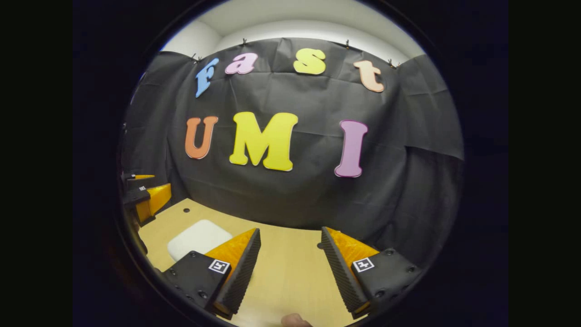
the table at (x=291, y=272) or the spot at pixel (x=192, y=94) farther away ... The spot at pixel (x=192, y=94)
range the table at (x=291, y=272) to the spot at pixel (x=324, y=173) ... 53.5 cm
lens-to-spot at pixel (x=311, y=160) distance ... 68.2 cm
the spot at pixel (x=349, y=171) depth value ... 67.3 cm
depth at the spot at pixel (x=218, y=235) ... 55.8 cm
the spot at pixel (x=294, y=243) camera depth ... 60.5 cm
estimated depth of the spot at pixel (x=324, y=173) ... 68.6 cm
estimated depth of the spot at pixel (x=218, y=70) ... 66.5 cm
